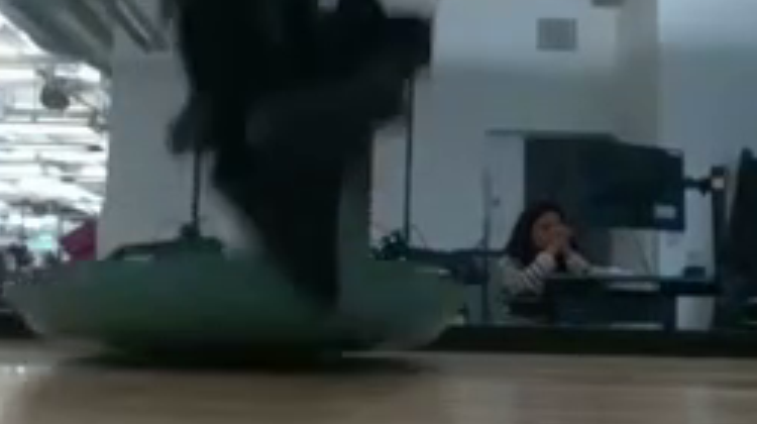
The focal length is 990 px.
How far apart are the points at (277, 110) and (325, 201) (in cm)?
9.5
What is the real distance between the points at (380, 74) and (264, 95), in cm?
4.2
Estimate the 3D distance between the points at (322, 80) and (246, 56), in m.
0.066
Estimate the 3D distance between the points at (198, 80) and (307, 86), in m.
0.085
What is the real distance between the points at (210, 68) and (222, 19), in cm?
2.1
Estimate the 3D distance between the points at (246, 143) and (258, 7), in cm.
7.1
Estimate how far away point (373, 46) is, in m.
0.425
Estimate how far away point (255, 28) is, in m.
0.401
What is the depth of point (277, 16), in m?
0.405
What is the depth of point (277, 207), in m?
0.417
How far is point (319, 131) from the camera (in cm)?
34.5
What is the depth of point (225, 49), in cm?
40.1
